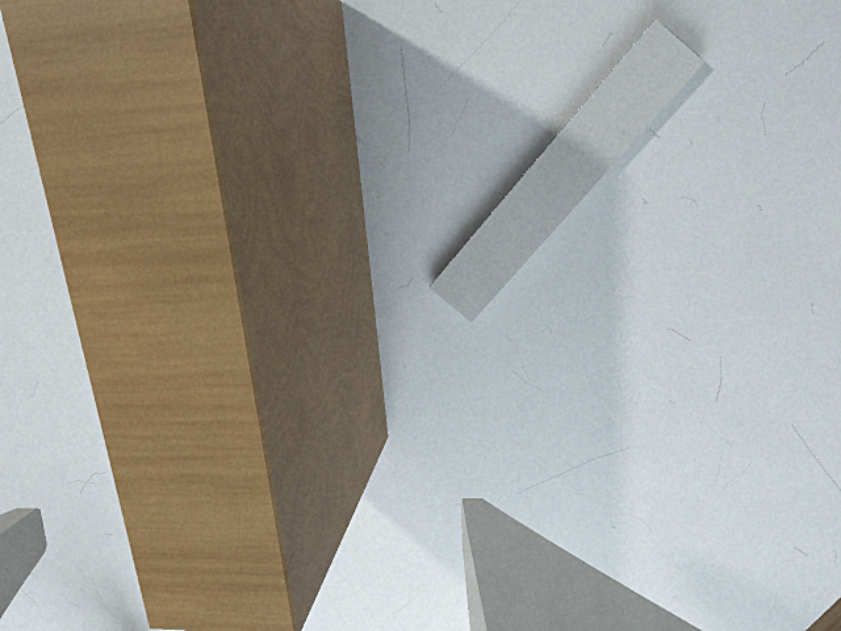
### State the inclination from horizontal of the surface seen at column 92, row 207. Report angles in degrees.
About 0°.

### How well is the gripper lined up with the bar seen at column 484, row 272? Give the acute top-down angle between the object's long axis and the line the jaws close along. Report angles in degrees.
About 50°.

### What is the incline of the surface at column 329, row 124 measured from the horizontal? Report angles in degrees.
About 90°.

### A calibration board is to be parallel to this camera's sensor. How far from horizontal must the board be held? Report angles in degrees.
About 20°.

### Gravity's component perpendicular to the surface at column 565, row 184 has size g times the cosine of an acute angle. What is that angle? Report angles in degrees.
About 0°.

